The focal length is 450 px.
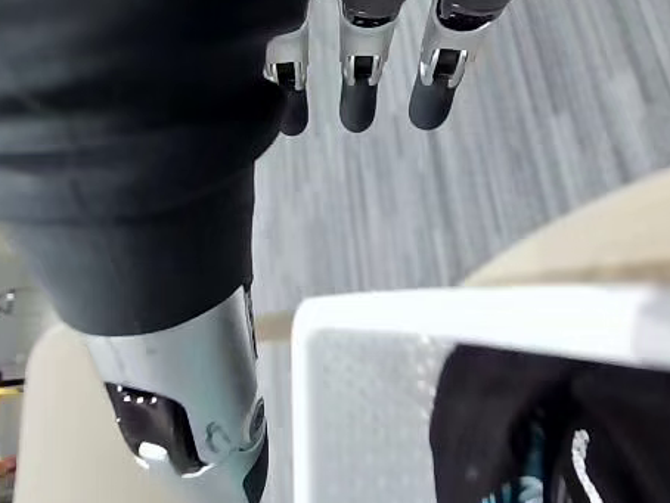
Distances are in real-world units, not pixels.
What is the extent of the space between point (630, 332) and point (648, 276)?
0.337 feet

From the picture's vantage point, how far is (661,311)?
9.3 cm

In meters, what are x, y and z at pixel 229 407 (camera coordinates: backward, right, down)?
(-0.083, -0.020, 0.029)

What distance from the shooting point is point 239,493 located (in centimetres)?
9.4

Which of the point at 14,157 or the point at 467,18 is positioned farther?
the point at 467,18

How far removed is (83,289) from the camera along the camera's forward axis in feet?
0.21

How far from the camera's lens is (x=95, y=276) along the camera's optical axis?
0.202 ft

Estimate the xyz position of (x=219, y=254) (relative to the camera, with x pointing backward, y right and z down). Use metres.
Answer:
(-0.068, -0.018, 0.000)

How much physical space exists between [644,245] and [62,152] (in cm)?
20.4

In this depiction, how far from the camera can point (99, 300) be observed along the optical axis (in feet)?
0.21

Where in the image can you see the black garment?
[619, 453]

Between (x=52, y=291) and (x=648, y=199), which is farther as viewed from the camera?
(x=648, y=199)

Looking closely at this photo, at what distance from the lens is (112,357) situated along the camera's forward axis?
7.2 centimetres

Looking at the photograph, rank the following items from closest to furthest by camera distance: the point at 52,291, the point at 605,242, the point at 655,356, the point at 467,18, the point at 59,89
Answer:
the point at 59,89 → the point at 52,291 → the point at 655,356 → the point at 467,18 → the point at 605,242

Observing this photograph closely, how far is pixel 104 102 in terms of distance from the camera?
4.4 cm

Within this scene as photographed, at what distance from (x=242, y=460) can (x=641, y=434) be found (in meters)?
0.10

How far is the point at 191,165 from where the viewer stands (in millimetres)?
54

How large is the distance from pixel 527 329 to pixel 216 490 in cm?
8.0
